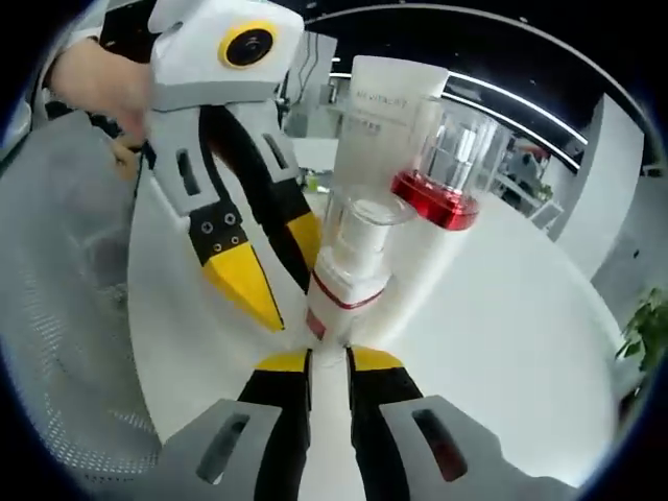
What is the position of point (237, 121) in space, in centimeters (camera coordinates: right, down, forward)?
(-5.4, -7.6, 10.5)

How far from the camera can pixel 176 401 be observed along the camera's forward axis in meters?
0.094

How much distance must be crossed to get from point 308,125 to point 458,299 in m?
3.980

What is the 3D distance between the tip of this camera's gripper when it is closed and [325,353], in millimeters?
16

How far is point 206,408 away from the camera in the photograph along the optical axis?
0.099 m

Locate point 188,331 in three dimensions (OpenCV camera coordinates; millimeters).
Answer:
(-109, 61, 138)

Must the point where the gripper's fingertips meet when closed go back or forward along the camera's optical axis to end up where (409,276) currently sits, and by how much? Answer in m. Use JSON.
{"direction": "back", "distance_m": 0.032}

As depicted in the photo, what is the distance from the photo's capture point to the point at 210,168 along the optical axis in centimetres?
9.0

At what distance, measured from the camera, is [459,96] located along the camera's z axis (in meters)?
3.420

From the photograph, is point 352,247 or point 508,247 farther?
point 508,247

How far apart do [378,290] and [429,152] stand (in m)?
0.065

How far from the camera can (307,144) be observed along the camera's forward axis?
2.092 ft

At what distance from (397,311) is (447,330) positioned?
0.386 ft

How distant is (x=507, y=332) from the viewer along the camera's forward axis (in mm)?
190

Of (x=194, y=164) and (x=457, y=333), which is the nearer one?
(x=194, y=164)

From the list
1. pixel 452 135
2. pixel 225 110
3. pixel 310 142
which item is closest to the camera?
pixel 452 135

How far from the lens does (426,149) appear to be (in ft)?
0.279

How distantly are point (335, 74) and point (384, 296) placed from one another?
19.173ft

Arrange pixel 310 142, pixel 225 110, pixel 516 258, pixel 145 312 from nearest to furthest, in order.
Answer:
pixel 225 110, pixel 145 312, pixel 516 258, pixel 310 142

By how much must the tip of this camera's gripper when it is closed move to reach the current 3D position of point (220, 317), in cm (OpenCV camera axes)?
(-9.8, -0.3, 2.7)

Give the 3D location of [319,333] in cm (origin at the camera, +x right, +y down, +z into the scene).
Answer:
(-0.5, 4.3, 11.2)

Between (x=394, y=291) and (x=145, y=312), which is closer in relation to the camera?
(x=394, y=291)

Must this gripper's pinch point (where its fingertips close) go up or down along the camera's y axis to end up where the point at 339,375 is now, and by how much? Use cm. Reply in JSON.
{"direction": "down", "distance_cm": 3.2}

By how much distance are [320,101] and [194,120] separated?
414.9cm

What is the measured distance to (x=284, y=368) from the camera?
0.085 m

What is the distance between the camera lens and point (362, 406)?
6.1 cm

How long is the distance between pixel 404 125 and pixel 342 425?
0.586 ft
